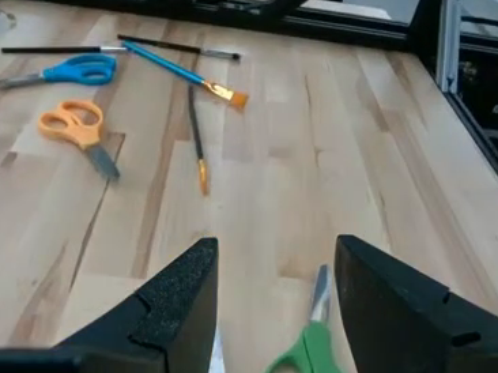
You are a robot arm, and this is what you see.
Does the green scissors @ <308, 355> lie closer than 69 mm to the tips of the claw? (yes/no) No.
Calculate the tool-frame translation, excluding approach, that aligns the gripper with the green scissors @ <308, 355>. Right: 30 mm and down: 129 mm.
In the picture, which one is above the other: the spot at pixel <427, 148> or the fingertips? The spot at pixel <427, 148>.
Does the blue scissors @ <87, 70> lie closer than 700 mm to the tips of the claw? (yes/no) Yes.
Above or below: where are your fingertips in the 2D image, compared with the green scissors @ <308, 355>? Above.
